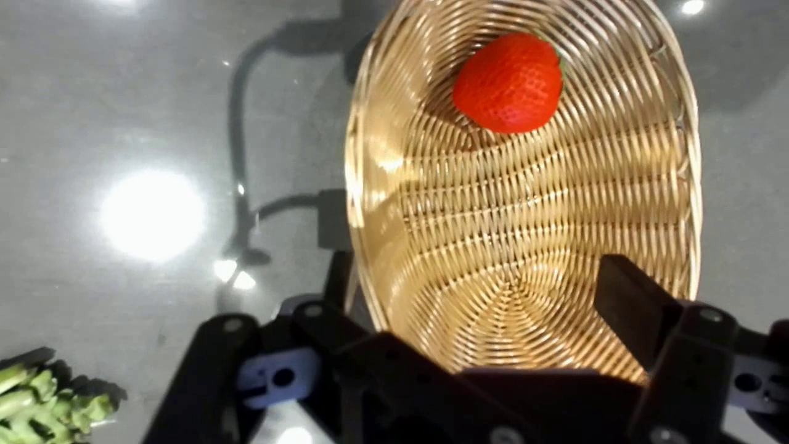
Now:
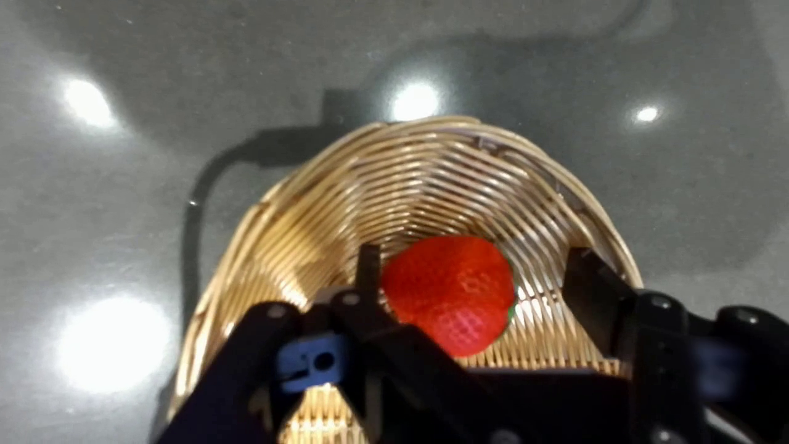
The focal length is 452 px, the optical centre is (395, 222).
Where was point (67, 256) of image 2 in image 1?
[220, 72]
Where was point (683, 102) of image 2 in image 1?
out of view
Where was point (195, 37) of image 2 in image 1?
out of view
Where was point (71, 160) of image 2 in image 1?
out of view
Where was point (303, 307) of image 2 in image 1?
[404, 124]
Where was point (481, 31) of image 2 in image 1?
out of view
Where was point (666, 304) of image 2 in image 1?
on the gripper
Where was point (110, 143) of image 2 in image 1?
out of view
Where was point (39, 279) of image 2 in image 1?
[201, 89]
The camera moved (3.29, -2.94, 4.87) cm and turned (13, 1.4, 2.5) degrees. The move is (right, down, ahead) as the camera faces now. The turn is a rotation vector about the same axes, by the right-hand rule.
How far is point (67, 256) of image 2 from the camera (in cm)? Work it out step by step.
Match in image 1: (220, 72)
Lens distortion: small
Corrected for the turn = (220, 72) rotated by (-13, -1.4, -2.5) degrees = (211, 186)
Parallax in x = 211 - 67 = 144 px
Pixels from centre = 211 - 395 = -184 px
Depth = (focal length * move right - pixels from centre * move ahead) / parallax = (452 * 3.29 - (-184) * 4.87) / 144 = (1487.08 - (-896.08)) / 144 = 2383.16 / 144 = 16.5 cm
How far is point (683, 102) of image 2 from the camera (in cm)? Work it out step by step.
Match in image 1: out of view, so can't triangulate
Estimated depth: about 24.1 cm
